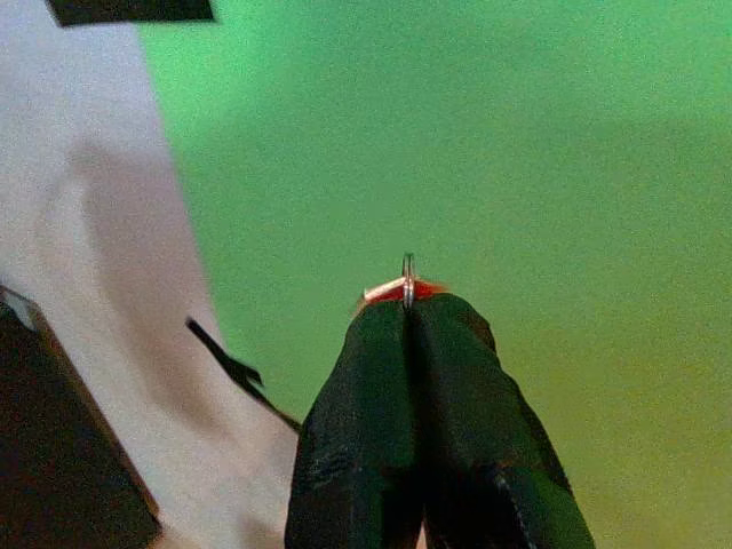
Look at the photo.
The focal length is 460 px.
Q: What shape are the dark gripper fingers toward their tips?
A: They taper to narrower, rounded tips.
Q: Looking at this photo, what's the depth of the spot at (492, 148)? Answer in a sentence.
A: The depth is 138 millimetres.
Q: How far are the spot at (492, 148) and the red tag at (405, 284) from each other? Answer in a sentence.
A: My estimate is 58 millimetres.
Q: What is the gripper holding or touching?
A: A small ring and something red
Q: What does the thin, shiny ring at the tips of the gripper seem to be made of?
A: Metal
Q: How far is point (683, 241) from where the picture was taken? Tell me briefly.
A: Maybe 123 millimetres.
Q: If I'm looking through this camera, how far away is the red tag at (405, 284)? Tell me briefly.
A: Roughly 108 millimetres from the viewpoint.
